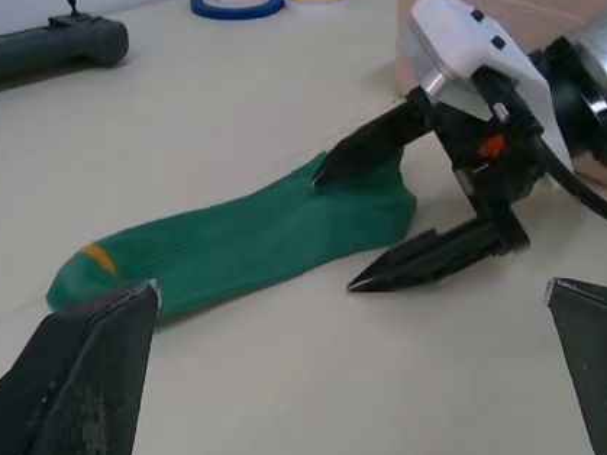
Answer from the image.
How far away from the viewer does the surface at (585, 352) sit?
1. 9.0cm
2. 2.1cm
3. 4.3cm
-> 1
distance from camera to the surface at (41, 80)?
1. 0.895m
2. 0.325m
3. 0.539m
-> 3
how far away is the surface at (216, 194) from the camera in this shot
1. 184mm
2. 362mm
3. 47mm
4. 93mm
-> 2
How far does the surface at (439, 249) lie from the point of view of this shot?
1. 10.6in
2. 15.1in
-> 1
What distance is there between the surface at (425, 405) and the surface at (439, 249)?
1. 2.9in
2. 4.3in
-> 1
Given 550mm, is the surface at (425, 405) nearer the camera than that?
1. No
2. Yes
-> 2
